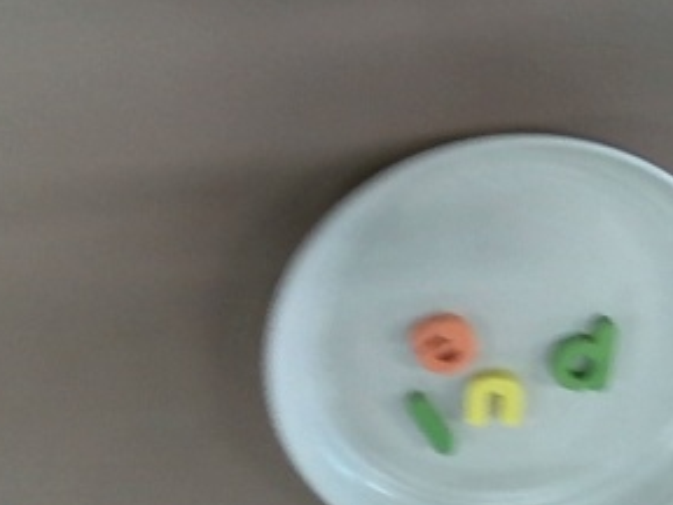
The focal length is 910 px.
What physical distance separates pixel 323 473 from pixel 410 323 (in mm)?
74

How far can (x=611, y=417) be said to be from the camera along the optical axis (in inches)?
15.40

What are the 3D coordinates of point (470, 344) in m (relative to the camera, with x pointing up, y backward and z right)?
(-0.038, -0.375, 0.055)

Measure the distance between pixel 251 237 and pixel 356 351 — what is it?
66 mm

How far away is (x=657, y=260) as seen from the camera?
0.36 metres

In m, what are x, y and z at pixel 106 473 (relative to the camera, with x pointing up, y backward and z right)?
(-0.102, -0.425, -0.106)

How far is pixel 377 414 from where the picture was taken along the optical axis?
1.297 ft

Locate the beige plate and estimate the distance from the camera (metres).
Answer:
(365, 347), 0.383 metres

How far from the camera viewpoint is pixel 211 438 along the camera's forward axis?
414mm

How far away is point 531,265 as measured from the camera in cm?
36.6

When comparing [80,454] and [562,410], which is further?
[80,454]

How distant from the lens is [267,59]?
1.119ft

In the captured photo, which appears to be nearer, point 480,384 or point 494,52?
point 494,52

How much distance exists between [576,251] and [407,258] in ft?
0.22

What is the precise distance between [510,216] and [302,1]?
0.12m

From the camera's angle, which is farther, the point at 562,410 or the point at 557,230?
the point at 562,410

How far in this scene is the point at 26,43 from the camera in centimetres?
34.3

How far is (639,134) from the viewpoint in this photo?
1.140 ft
